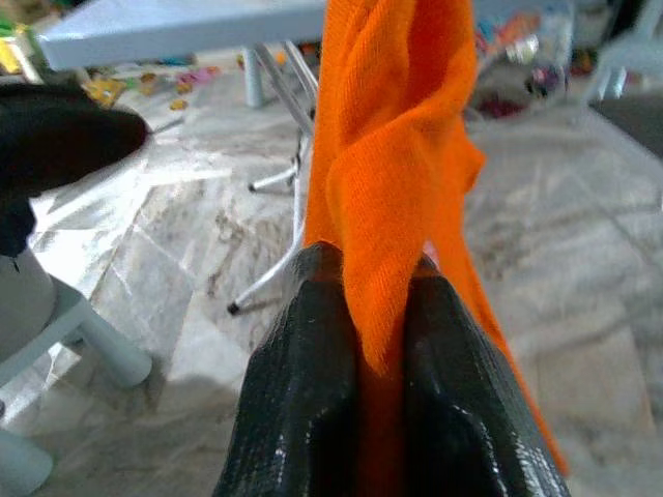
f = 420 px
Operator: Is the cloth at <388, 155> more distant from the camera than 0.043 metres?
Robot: Yes.
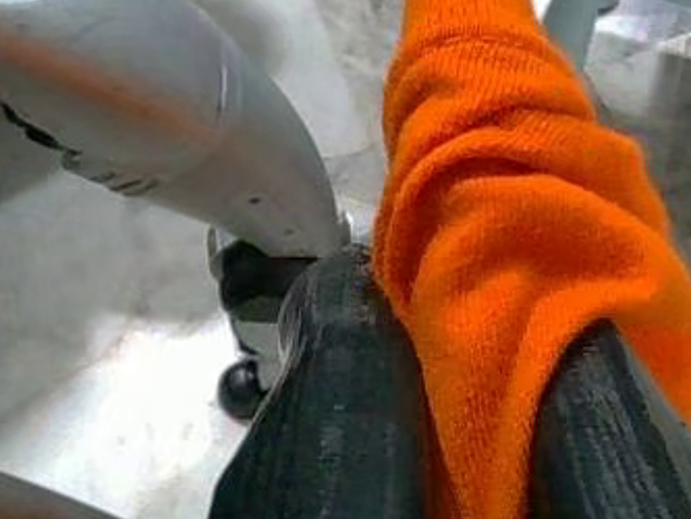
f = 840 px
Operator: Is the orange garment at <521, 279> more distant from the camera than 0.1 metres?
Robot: No.
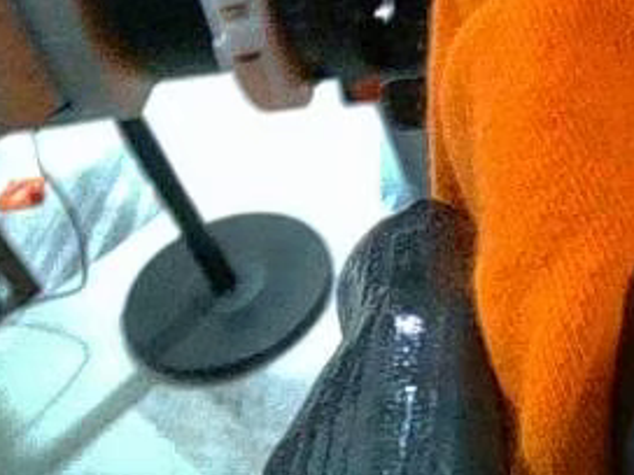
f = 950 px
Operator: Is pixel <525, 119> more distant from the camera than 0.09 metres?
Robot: No.
